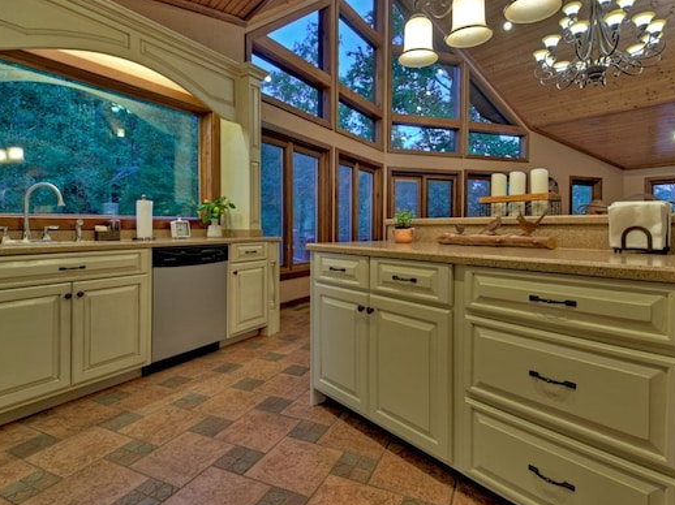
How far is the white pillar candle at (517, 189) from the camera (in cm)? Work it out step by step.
Opposite edges: (517, 171), (517, 215)
True size ~ 27.2 cm
Apparent size = 215 - 171 = 44 px
Focal length ~ 380 px
Distance from the camera = focal length * true size / apparent size = 380 * 27.2 / 44 = 234.9 cm
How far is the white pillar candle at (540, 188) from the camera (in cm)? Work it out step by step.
Opposite edges: (539, 167), (540, 214)
True size ~ 27.0 cm
Apparent size = sqrt((540 - 539)**2 + (214 - 167)**2) = 47 px
Distance from the camera = focal length * true size / apparent size = 380 * 27.0 / 47 = 218.3 cm
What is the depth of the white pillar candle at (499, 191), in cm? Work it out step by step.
Opposite edges: (498, 172), (498, 216)
True size ~ 27.5 cm
Apparent size = 216 - 172 = 44 px
Distance from the camera = focal length * true size / apparent size = 380 * 27.5 / 44 = 237.5 cm
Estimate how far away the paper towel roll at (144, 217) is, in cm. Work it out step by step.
Opposite edges: (144, 195), (144, 240)
True size ~ 33.8 cm
Apparent size = 240 - 195 = 45 px
Distance from the camera = focal length * true size / apparent size = 380 * 33.8 / 45 = 285.4 cm
